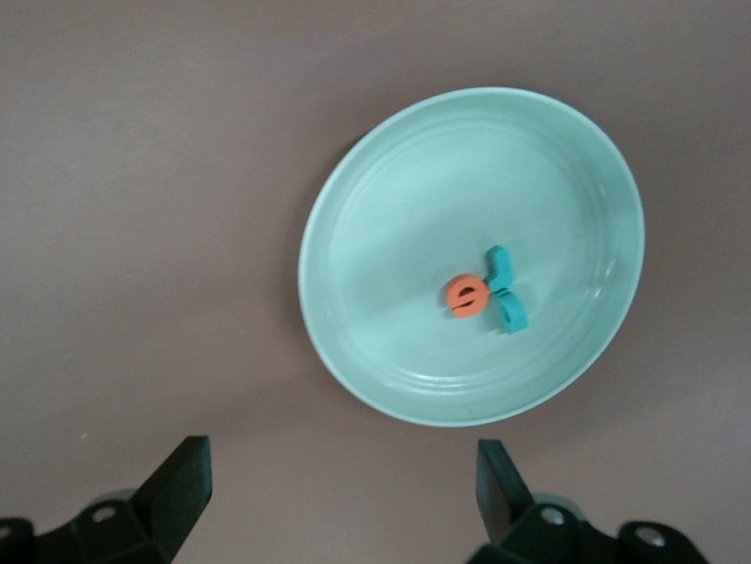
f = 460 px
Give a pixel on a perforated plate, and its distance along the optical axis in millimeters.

Not in the image

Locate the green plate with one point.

(352,235)

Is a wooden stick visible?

No

